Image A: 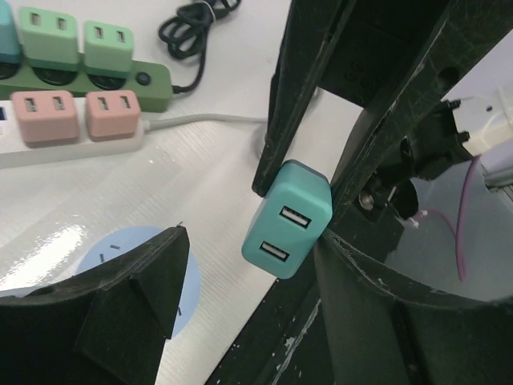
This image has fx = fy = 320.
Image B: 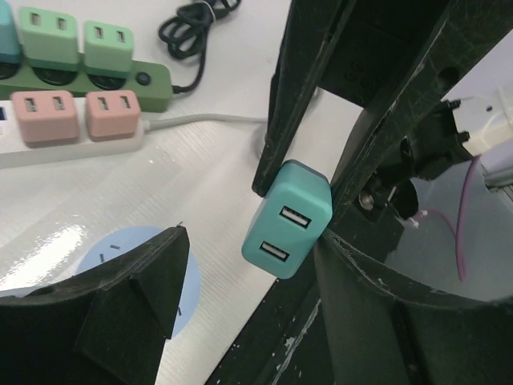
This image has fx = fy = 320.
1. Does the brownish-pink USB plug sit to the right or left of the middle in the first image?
left
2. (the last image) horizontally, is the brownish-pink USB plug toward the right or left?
left
